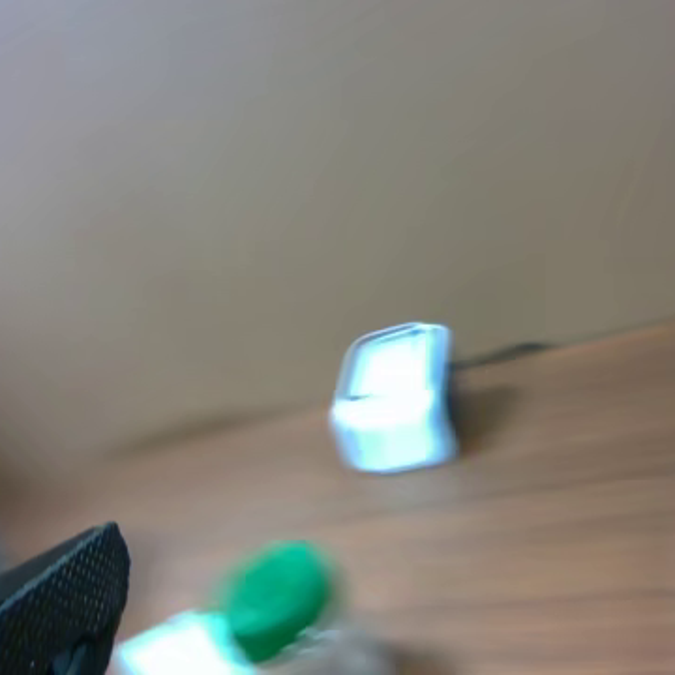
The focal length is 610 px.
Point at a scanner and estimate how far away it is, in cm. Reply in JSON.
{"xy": [394, 398], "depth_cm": 52.8}
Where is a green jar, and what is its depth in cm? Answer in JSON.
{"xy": [276, 589], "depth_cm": 31.1}
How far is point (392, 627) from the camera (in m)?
0.374
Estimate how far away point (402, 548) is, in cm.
44.0
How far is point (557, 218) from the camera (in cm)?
58.4
